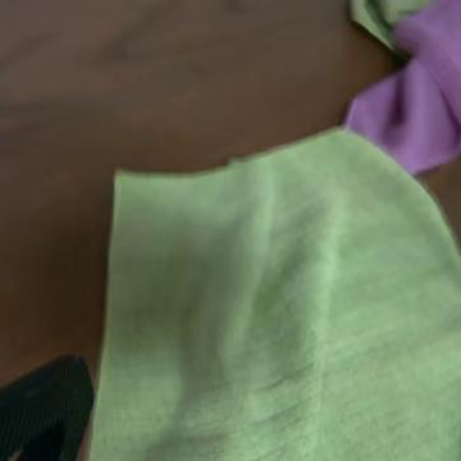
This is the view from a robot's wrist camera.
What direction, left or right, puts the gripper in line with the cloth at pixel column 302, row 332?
Right
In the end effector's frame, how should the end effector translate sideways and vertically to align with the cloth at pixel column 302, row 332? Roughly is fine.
Right: 1 inch and down: 4 inches
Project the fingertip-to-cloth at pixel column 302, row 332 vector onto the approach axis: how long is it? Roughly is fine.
5 inches
